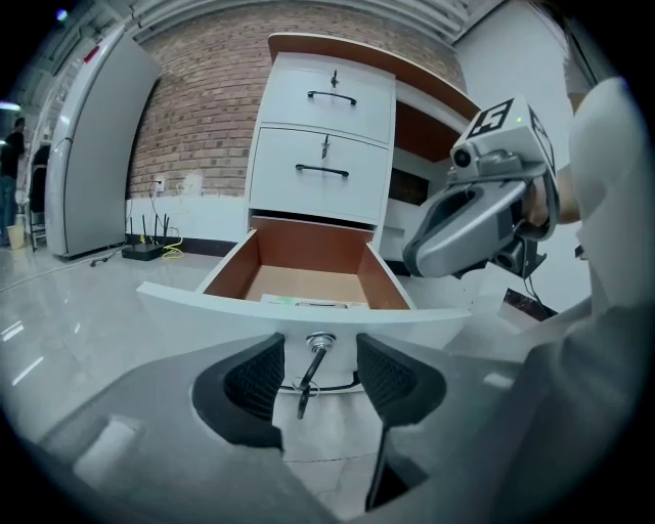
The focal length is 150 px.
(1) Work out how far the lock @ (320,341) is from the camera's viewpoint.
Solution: That's 9.9 cm.
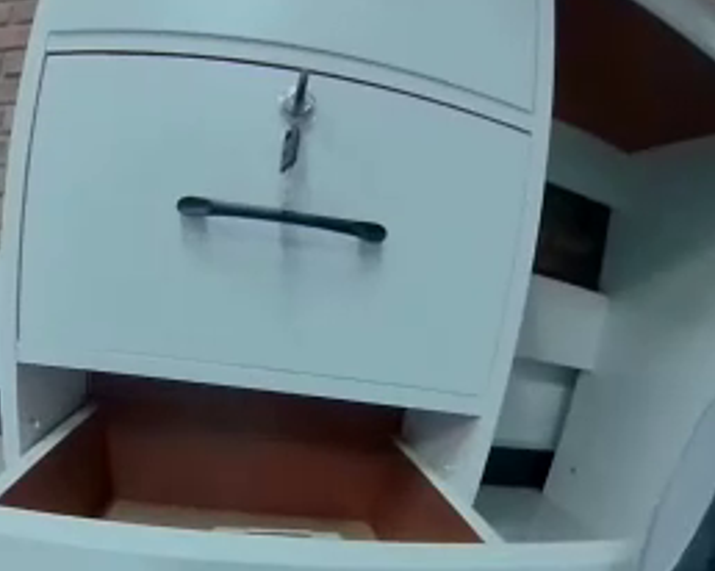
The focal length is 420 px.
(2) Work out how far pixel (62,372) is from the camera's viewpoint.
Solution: That's 26.0 cm.
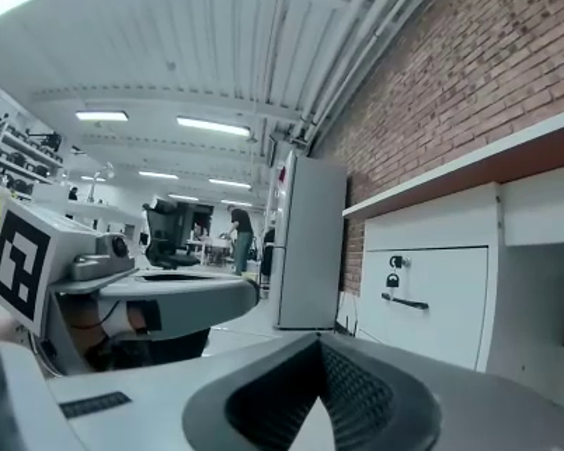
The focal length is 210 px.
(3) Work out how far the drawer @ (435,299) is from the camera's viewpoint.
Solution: That's 24.6 cm.
